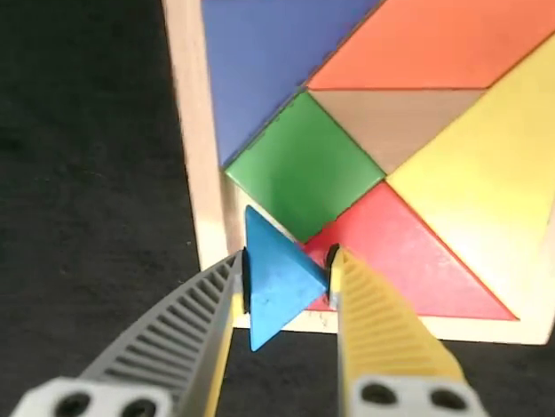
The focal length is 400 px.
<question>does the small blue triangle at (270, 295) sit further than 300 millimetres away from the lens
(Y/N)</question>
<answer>N</answer>
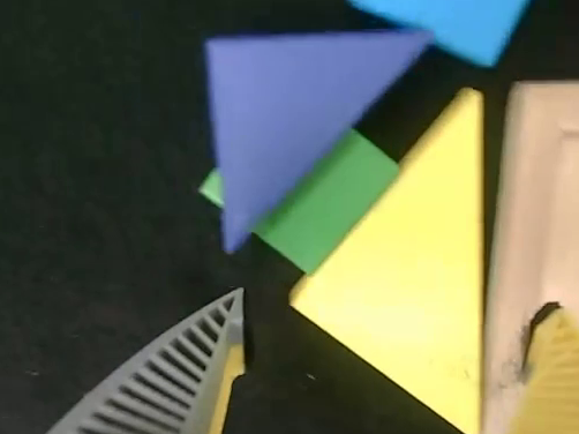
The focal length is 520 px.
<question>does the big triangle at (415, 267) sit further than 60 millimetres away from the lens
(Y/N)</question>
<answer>Y</answer>
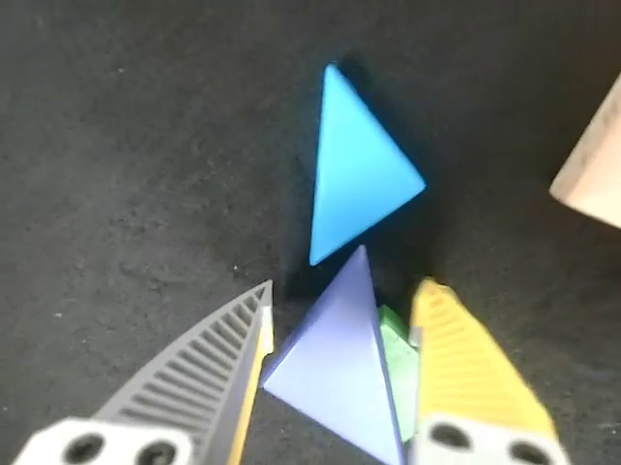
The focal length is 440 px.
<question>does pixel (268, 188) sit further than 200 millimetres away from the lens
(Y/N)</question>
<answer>N</answer>
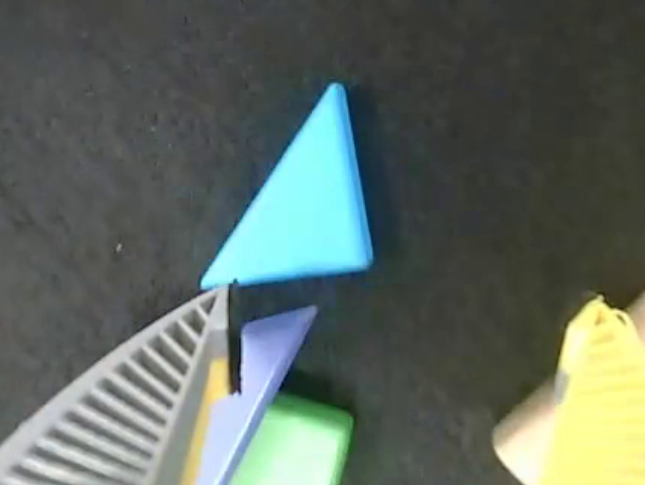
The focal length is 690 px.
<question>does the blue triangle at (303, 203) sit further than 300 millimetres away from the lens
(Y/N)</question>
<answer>N</answer>
